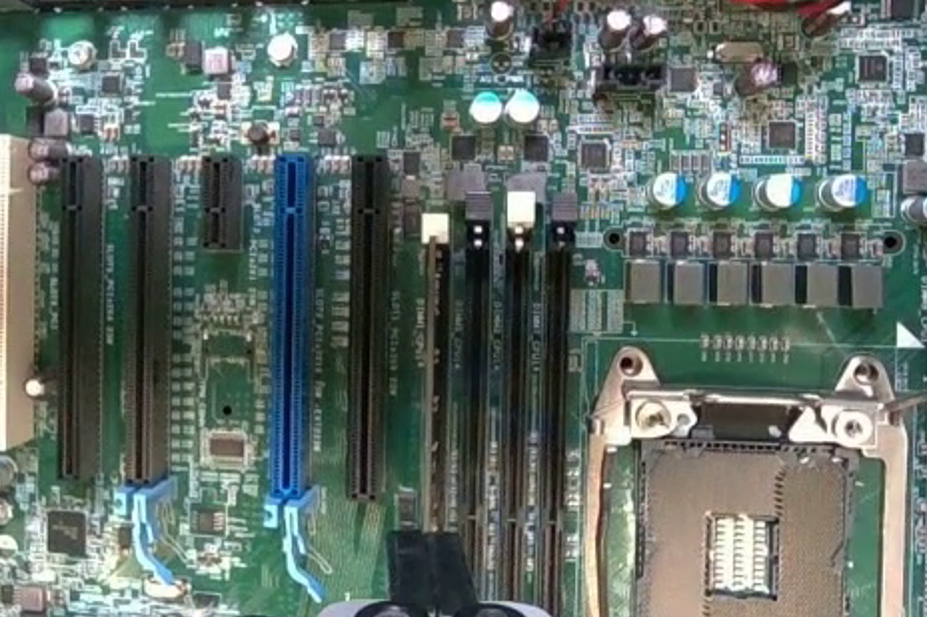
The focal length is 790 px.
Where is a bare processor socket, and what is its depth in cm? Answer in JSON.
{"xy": [742, 526], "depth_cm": 19.8}
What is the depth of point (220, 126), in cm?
21.9
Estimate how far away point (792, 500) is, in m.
0.195
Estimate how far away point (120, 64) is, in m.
0.223
